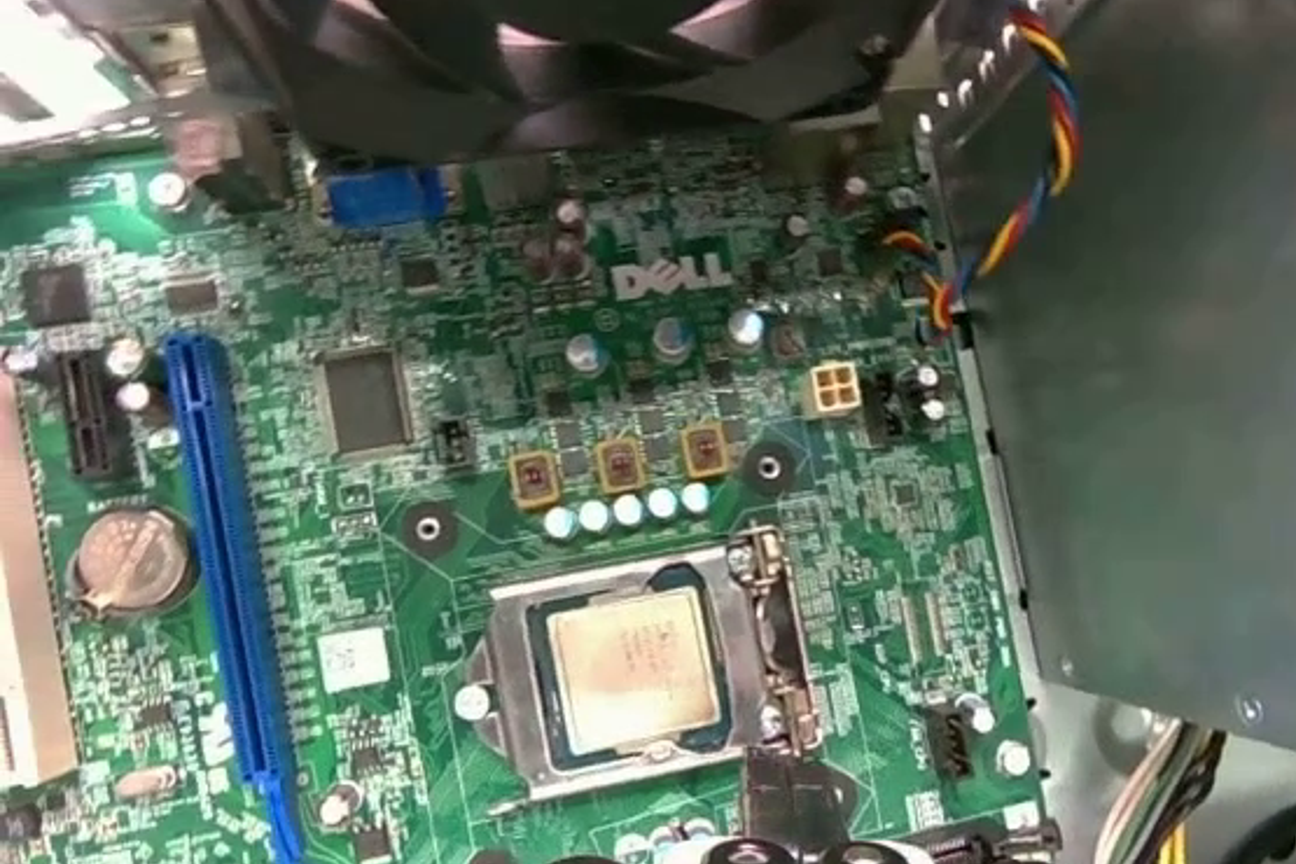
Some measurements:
How wide is the chip seen at 365,405, for grasping purposes? Tell me briefly.
About 0.017 metres across.

